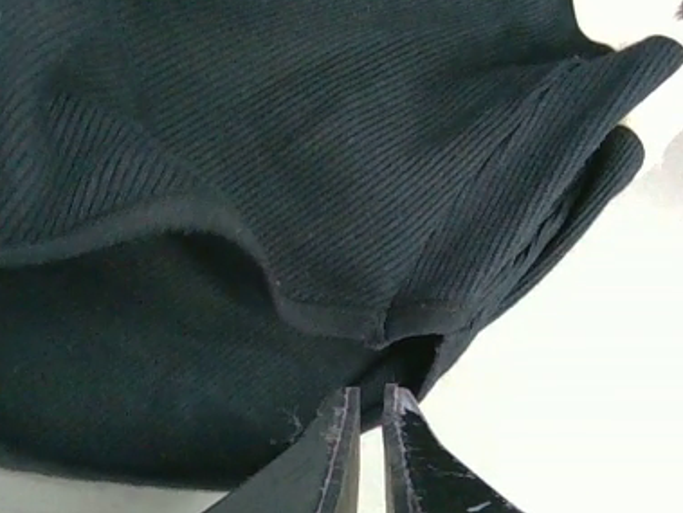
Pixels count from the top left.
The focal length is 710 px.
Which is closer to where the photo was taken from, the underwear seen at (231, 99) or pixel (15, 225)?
pixel (15, 225)
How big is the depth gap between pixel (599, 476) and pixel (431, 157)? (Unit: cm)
5.9
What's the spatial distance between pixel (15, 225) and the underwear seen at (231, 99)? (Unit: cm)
5.5
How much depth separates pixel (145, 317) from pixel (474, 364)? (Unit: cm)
4.8
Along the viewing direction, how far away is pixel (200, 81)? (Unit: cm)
15.9
